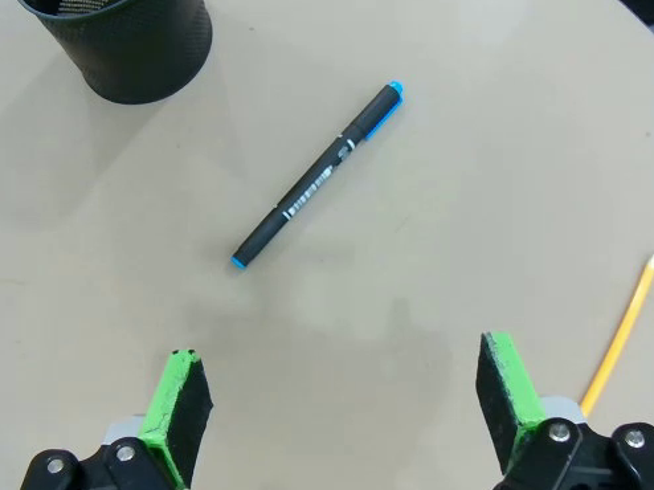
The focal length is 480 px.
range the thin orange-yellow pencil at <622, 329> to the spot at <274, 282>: 0.219 meters
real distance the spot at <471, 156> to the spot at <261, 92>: 0.124 meters
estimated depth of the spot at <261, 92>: 0.254 meters
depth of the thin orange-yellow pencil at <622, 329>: 0.264 meters
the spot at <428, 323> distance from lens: 0.253 meters
